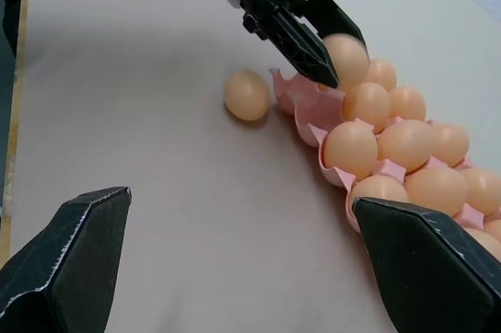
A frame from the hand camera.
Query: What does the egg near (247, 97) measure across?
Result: Around 37 millimetres.
